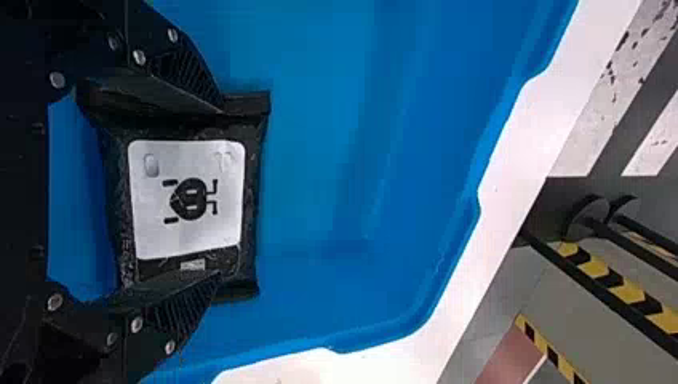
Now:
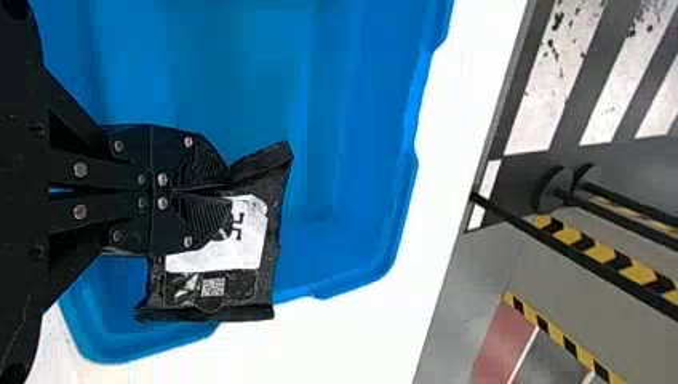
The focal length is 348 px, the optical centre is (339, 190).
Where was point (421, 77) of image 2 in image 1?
[504, 112]
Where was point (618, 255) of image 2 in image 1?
[647, 297]
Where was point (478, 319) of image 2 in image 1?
[486, 339]
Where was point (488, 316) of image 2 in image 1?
[497, 337]
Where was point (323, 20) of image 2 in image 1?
[390, 25]
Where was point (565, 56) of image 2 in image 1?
[622, 80]
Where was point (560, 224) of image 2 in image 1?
[587, 256]
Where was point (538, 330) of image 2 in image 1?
[545, 359]
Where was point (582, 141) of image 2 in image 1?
[626, 172]
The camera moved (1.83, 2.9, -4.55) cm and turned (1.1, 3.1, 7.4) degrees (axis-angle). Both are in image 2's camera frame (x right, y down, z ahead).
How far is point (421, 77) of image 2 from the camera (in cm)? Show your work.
Match in image 1: (504, 112)
Lens distortion: small
Without the rotation = (504, 112) rotated by (-1.1, -3.1, -7.4) degrees = (470, 102)
Shift in x = 470 - 421 = 49 px
Pixels from centre = 470 - 339 = 131 px
Depth = (focal length * move right - pixels from centre * move ahead) / shift = (348 * 1.83 - 131 * (-4.55)) / 49 = (636.84 - (-596.05)) / 49 = 1232.89 / 49 = 25.2 cm
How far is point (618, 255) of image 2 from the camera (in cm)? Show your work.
Match in image 1: (647, 297)
Lens distortion: small
Without the rotation = (647, 297) rotated by (-1.1, -3.1, -7.4) degrees = (627, 261)
Shift in x = 627 - 618 = 9 px, too small to triangulate
Depth by eye ~ 191.6 cm
